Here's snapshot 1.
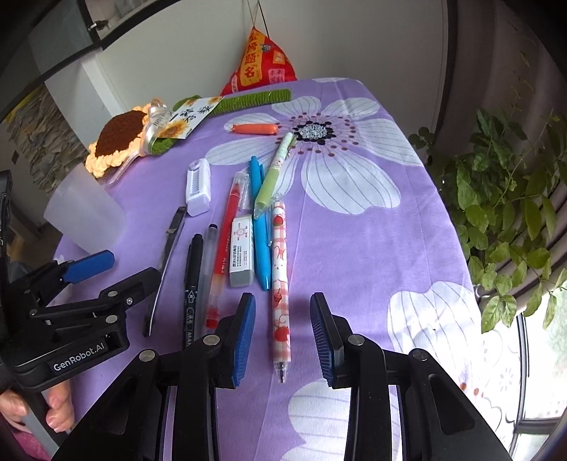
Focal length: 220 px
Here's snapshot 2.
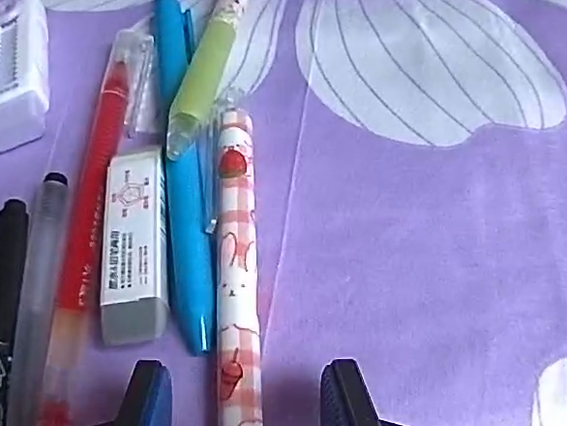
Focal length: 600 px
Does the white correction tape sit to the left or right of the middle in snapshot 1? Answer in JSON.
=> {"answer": "left"}
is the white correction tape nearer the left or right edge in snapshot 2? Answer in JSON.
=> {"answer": "left"}
